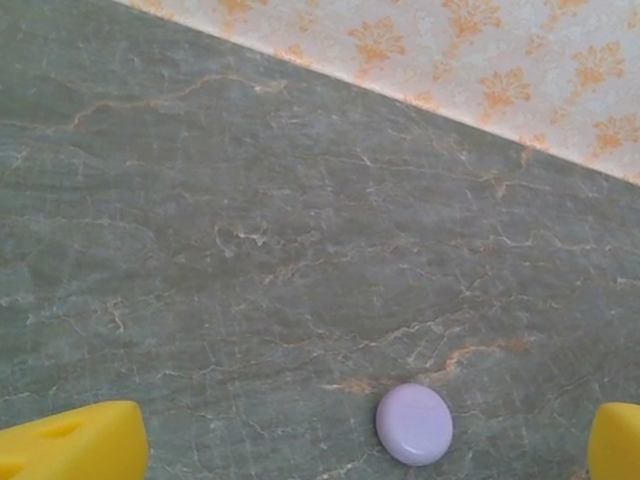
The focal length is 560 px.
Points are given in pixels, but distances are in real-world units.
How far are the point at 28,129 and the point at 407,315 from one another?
11.84 inches

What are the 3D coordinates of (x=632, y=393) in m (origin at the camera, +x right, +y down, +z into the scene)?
(0.249, 0.122, 0.427)

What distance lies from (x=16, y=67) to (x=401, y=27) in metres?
0.33

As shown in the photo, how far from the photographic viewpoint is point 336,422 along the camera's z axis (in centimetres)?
34.4

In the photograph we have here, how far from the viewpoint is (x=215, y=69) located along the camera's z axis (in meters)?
0.50

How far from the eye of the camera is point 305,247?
1.359 ft

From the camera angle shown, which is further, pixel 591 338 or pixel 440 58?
pixel 440 58

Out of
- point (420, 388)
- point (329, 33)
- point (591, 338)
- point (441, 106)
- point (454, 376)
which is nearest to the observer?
point (420, 388)

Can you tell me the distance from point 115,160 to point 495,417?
32.4cm

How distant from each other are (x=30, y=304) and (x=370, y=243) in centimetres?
23.4

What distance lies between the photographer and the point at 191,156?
0.43 m

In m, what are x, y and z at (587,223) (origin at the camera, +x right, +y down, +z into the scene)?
(0.267, -0.016, 0.535)

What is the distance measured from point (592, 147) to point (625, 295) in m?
0.20

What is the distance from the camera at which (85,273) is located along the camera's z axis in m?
0.35

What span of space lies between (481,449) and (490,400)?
0.04m

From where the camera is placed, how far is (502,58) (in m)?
0.54

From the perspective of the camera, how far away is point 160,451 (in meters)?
0.31

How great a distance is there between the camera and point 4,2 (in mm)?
469

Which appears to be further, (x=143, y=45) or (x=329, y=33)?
(x=329, y=33)

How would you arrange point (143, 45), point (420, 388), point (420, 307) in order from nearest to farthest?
point (420, 388) → point (420, 307) → point (143, 45)

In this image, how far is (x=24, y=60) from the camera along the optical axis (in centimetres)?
44.0

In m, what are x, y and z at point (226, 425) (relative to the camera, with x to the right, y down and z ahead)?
(-0.053, 0.106, 0.325)

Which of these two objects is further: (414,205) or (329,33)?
(329,33)
